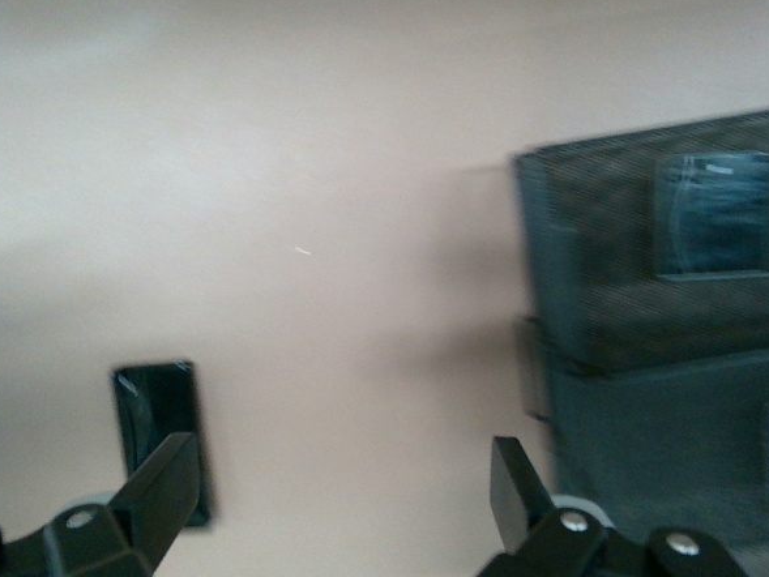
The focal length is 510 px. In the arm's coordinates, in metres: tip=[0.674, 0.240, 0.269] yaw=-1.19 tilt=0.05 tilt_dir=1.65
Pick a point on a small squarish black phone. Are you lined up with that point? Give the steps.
Small squarish black phone: pixel (721, 217)
Spot straight below the gripper: (382, 303)
Offset right in the picture ≈ 0.239 m
Offset up in the picture ≈ 0.071 m
Picture right, in the arm's axes = (cos(yaw), sin(yaw)) = (cos(-1.19), sin(-1.19)) = (0.372, -0.928)
Picture up, in the arm's axes = (-sin(yaw), cos(yaw)) = (0.928, 0.372)
Move = offset right × picture right + offset up × picture up = 0.239 × (0.372, -0.928) + 0.071 × (0.928, 0.372) = (0.155, -0.195) m
New position = tip + move = (0.674, 0.240) + (0.155, -0.195) = (0.829, 0.045) m
Length of the move = √(0.155² + (-0.195)²) = 0.249 m
Lined up (within 0.02 m)? 0.249 ≥ 0.02, so no
